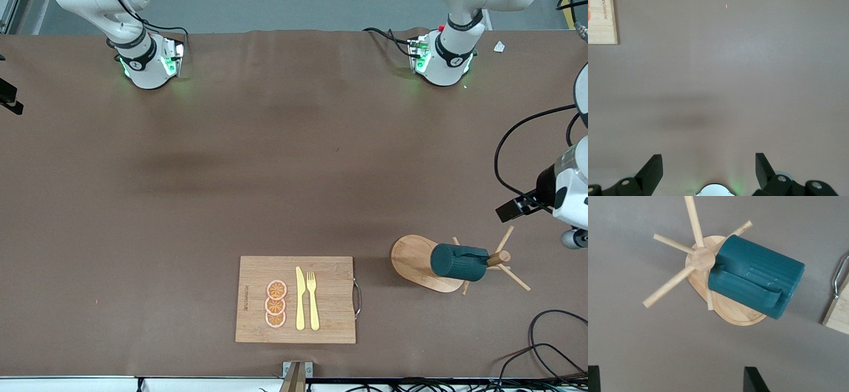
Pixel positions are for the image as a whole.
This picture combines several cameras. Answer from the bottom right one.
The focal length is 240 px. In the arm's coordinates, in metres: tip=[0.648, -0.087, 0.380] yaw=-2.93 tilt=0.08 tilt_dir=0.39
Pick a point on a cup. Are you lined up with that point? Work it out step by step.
Cup: at (756, 284)
Going straight down, the gripper lands at: (695, 299)
Offset right in the image: about 0.080 m
Offset up in the image: about 0.054 m
Image right, in the arm's axes = (cos(yaw), sin(yaw)) = (cos(-2.93), sin(-2.93)) = (-0.978, -0.210)
Image up, in the arm's axes = (-sin(yaw), cos(yaw)) = (0.210, -0.978)
Move = offset right * image right + offset up * image up = 0.080 * (-0.978, -0.210) + 0.054 * (0.210, -0.978) = (-0.067, -0.070) m
New position = tip + move = (0.648, -0.087) + (-0.067, -0.070) = (0.581, -0.157) m
Length of the move = sqrt((-0.067)^2 + (-0.070)^2) = 0.097 m
Lined up (within 0.02 m)? 0.097 >= 0.02, so no
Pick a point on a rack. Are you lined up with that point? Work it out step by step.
Rack: at (700, 255)
Going straight down, the gripper lands at: (695, 299)
Offset right in the image: about 0.019 m
Offset up in the image: about 0.086 m
Image right, in the arm's axes = (cos(yaw), sin(yaw)) = (cos(-2.93), sin(-2.93)) = (-0.978, -0.210)
Image up, in the arm's axes = (-sin(yaw), cos(yaw)) = (0.210, -0.978)
Move = offset right * image right + offset up * image up = 0.019 * (-0.978, -0.210) + 0.086 * (0.210, -0.978) = (-0.001, -0.088) m
New position = tip + move = (0.648, -0.087) + (-0.001, -0.088) = (0.647, -0.175) m
Length of the move = sqrt((-0.001)^2 + (-0.088)^2) = 0.088 m
Lined up (within 0.02 m)? 0.088 >= 0.02, so no
